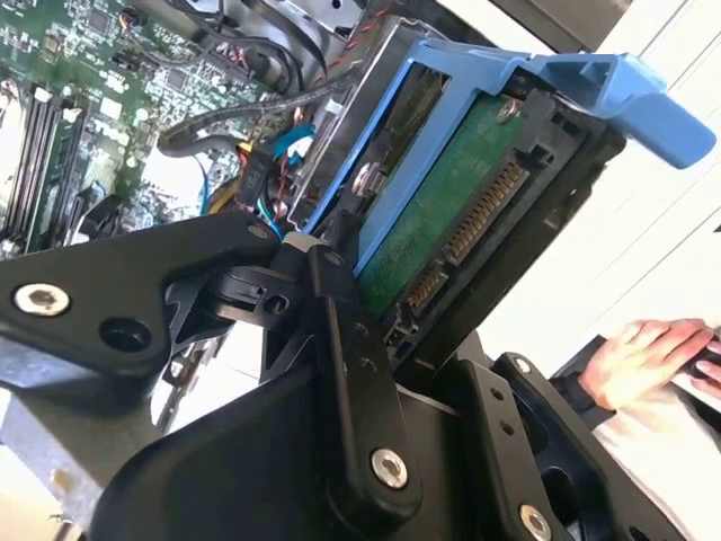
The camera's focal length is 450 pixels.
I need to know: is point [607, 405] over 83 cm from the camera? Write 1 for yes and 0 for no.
0

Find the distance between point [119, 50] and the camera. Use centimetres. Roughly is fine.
32 cm

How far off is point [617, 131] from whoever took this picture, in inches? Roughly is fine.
3 in

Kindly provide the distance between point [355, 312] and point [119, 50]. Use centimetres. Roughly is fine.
32 cm

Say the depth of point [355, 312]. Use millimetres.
98 mm

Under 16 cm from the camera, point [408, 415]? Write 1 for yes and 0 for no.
1

